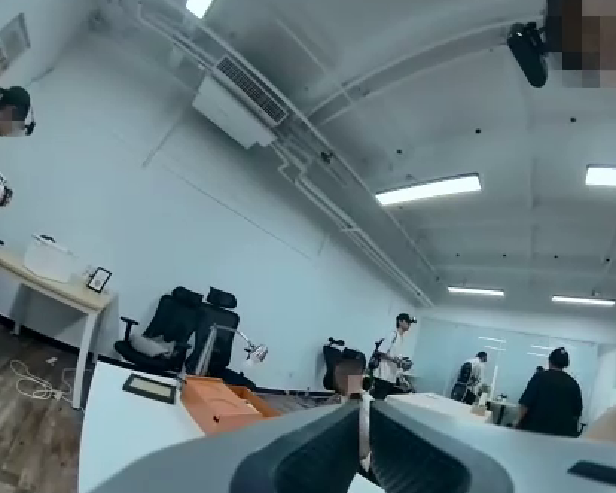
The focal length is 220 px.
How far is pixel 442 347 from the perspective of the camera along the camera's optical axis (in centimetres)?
429.9

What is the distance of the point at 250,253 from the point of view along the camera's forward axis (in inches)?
120.07

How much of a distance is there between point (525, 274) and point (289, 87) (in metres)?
5.68

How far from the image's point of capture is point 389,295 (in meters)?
5.00

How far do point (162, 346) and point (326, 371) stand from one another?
9.083 ft

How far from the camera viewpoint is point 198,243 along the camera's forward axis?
8.729ft

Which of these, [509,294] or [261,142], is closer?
[261,142]

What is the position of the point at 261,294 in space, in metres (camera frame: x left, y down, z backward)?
(0.659, 0.641, -3.085)

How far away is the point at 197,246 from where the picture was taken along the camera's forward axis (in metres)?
2.65

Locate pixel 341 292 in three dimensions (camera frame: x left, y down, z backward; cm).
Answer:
(-59.6, 83.6, -398.0)

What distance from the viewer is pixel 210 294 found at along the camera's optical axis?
215.4cm

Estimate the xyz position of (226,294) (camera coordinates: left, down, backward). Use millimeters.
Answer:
(852, 471, -2302)

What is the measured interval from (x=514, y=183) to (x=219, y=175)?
12.757 feet

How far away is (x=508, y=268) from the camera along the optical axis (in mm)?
3517

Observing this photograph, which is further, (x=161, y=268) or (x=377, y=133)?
(x=377, y=133)

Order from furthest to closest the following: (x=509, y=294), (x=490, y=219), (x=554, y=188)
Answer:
(x=509, y=294) → (x=490, y=219) → (x=554, y=188)

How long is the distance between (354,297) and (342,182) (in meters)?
2.18

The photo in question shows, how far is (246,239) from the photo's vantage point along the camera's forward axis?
9.929 ft

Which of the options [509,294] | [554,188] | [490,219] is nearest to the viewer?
[554,188]

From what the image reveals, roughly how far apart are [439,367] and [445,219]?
11.334 ft

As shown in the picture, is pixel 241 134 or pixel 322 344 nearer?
pixel 241 134

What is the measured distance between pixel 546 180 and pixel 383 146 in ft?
7.51

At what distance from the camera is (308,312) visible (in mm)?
3521
